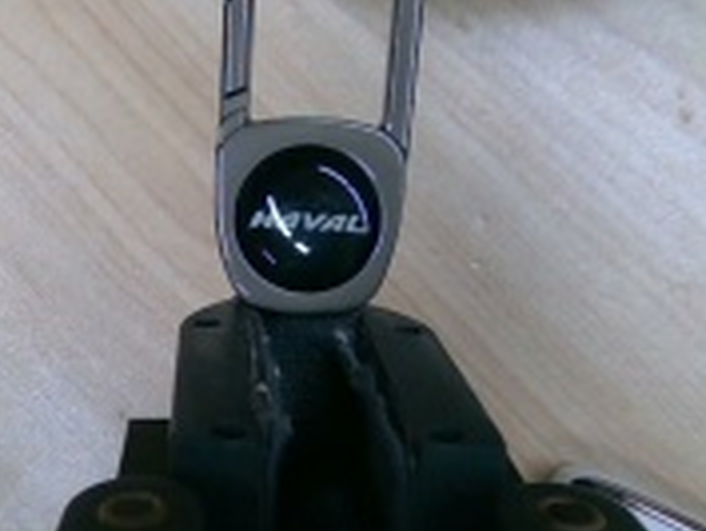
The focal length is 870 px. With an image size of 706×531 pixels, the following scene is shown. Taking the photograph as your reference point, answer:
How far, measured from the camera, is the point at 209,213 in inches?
6.79

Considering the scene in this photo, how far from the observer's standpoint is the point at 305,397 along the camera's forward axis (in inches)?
3.74

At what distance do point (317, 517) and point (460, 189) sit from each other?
99 mm

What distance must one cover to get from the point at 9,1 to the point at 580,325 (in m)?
0.130

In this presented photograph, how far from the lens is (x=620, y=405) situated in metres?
0.184

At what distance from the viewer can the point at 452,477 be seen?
77 millimetres

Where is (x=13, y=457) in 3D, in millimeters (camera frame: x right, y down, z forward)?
(-69, 39, 168)

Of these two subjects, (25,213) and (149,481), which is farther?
(25,213)

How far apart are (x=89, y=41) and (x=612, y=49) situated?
0.102 m

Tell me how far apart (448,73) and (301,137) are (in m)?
0.097

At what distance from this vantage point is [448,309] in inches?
7.05

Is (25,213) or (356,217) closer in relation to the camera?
(356,217)

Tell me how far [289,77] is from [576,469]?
9.8 cm

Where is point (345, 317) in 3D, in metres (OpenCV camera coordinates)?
(-0.001, 0.006, 0.097)

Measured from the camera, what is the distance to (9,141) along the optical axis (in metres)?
0.167

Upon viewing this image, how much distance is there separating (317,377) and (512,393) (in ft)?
0.308

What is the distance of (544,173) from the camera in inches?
7.10

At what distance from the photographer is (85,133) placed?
16.9 cm

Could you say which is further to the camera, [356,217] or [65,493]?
[65,493]

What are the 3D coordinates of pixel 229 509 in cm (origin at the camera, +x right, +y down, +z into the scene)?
(-1.1, 2.2, 7.6)

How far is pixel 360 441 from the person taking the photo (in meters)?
0.089
